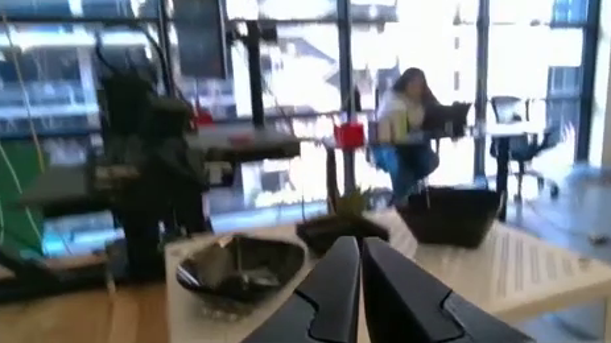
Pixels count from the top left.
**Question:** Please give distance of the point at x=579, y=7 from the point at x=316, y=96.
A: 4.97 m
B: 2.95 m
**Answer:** B

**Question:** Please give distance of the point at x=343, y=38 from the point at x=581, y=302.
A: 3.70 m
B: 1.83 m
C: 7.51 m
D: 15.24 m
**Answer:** A

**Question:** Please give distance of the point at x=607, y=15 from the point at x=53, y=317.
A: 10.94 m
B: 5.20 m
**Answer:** B

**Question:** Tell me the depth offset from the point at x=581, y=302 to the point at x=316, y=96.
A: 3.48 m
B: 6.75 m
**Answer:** A

